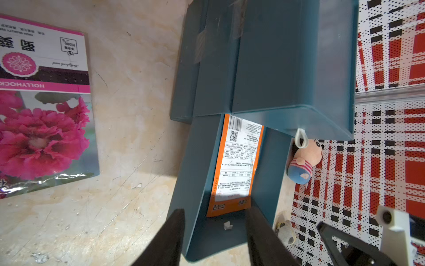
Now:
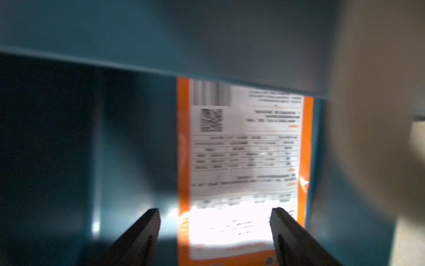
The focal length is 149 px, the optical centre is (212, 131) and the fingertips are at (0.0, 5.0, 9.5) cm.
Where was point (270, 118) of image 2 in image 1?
[250, 139]
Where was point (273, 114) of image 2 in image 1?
[251, 137]
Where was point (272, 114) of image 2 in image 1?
[251, 137]
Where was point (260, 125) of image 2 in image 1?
[247, 141]
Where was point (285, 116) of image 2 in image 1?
[254, 139]
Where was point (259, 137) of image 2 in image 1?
[246, 146]
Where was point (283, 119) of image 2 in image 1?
[253, 140]
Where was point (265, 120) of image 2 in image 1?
[249, 139]
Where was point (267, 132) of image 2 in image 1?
[248, 144]
